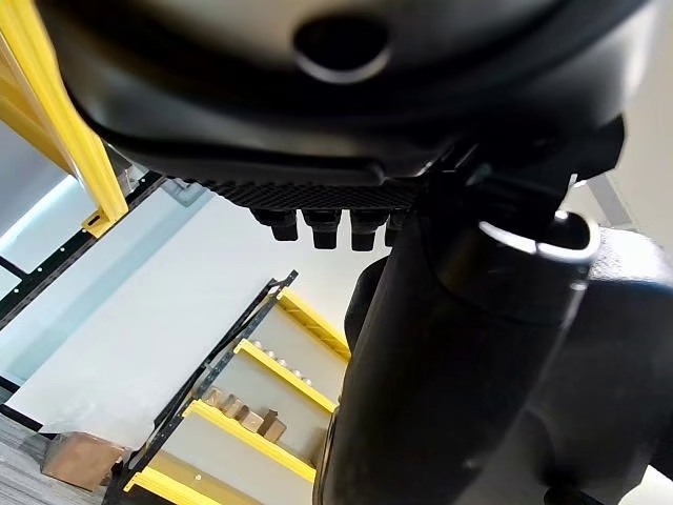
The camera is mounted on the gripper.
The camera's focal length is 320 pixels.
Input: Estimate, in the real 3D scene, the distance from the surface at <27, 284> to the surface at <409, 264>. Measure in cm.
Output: 87.1
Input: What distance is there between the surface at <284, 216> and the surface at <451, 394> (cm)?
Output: 8.8
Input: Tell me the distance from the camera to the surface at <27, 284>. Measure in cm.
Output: 63.0
